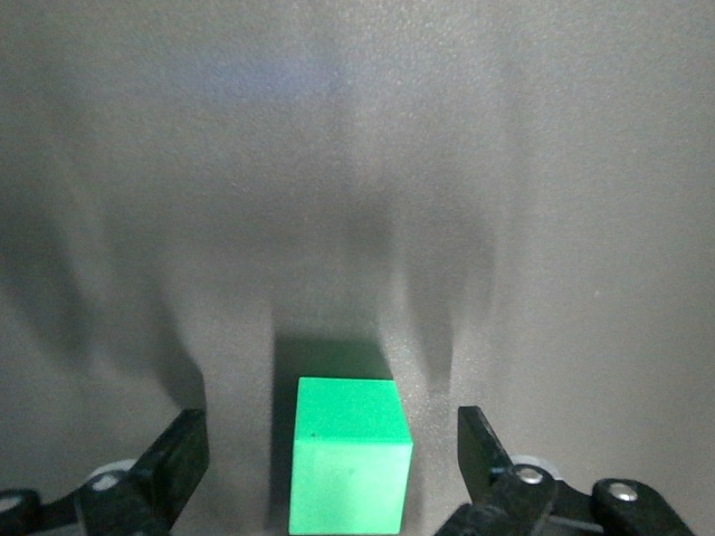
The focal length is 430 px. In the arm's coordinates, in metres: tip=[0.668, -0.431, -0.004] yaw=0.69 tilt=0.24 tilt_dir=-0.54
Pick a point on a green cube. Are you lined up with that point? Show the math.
Green cube: at (353, 441)
Going straight down, the gripper lands at: (333, 436)
Offset right in the image ≈ 0.005 m
Offset up in the image ≈ 0.025 m
Image right, in the arm's axes = (cos(yaw), sin(yaw)) = (cos(0.69), sin(0.69)) = (0.771, 0.637)
Image up, in the arm's axes = (-sin(yaw), cos(yaw)) = (-0.637, 0.771)
Move = offset right × image right + offset up × image up = 0.005 × (0.771, 0.637) + 0.025 × (-0.637, 0.771) = (-0.012, 0.022) m
New position = tip + move = (0.668, -0.431) + (-0.012, 0.022) = (0.656, -0.409) m
Distance to move = √((-0.012)² + 0.022²) = 0.025 m
Lined up (within 0.02 m)? 0.025 ≥ 0.02, so no
